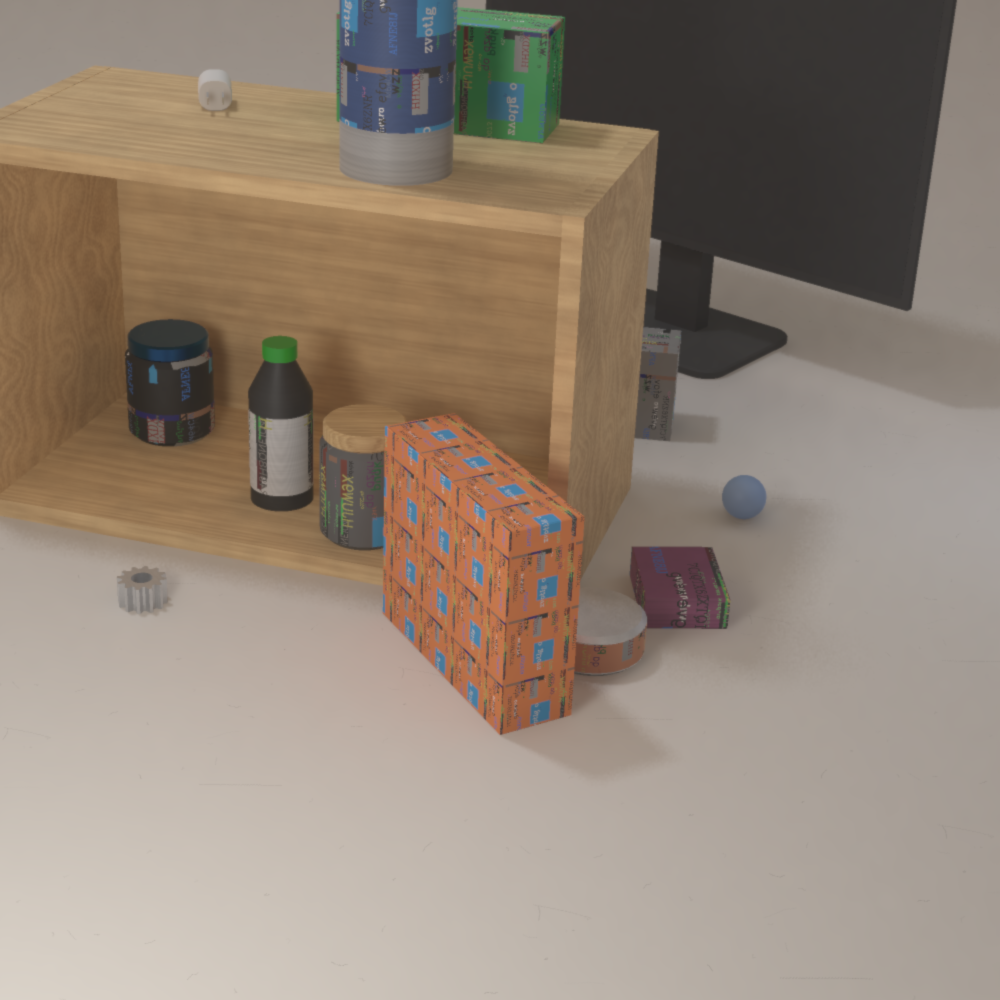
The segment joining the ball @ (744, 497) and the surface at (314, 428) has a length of 0.42 m.
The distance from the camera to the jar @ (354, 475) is 1.52 m.
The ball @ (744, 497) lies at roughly 1.65 m from the camera.
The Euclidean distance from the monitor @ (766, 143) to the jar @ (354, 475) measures 0.65 m.
